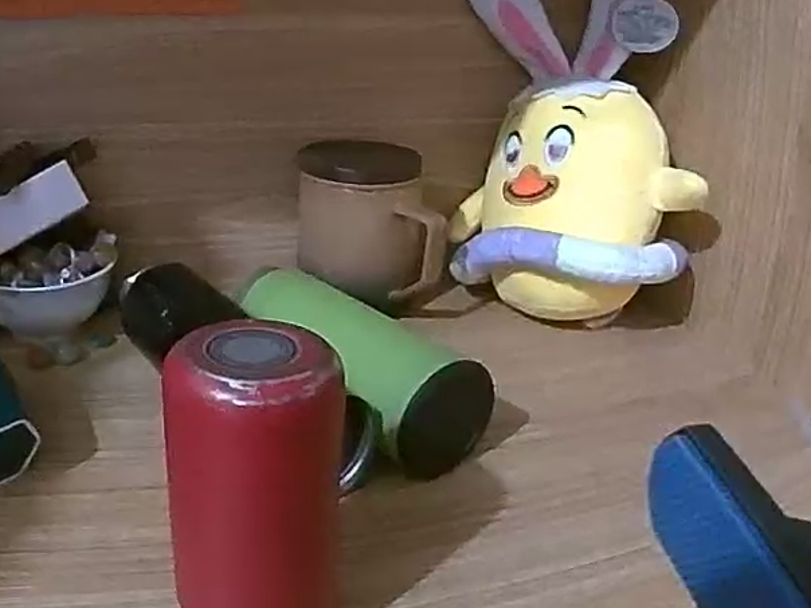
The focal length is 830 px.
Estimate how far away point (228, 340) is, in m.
0.268
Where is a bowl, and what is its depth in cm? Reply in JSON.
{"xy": [43, 304], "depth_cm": 49.8}
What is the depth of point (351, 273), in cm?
56.5
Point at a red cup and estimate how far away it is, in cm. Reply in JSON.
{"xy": [258, 487], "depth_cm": 24.7}
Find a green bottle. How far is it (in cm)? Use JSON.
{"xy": [372, 367], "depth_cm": 40.8}
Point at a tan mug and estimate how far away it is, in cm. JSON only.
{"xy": [359, 219], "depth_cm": 55.2}
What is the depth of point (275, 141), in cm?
62.1
